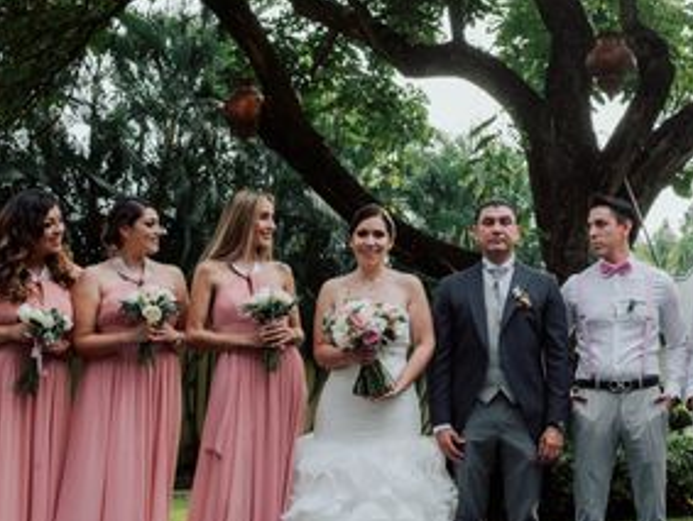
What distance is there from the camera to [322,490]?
7860 mm

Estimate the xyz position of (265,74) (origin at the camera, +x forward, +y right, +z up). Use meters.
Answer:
(13.28, -0.72, 1.68)

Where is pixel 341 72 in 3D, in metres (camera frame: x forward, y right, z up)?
(17.20, -0.05, 2.22)

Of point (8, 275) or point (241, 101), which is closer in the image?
point (8, 275)

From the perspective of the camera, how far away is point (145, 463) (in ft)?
26.1

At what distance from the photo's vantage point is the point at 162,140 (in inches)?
1074

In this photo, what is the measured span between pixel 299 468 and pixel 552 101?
6932 mm

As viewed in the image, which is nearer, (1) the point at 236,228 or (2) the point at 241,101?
(1) the point at 236,228

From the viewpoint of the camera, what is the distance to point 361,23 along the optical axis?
14.5 m

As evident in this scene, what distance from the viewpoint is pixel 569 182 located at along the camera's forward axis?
13.7 meters

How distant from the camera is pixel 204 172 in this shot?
27.3m

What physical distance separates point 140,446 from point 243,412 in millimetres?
574

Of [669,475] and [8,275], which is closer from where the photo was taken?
[8,275]

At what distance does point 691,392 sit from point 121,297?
3.12m

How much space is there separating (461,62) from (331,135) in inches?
264

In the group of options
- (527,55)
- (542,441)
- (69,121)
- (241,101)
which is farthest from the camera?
(69,121)

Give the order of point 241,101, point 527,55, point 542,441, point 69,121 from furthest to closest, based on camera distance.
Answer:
point 69,121
point 527,55
point 241,101
point 542,441

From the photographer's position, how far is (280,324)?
8.04 m

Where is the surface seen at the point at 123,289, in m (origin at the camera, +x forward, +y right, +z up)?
(8.06, -1.20, -0.16)

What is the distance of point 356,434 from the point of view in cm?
805

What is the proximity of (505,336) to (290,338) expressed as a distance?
1186 mm

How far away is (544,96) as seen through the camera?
14.3 meters

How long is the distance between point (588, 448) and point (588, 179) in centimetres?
604
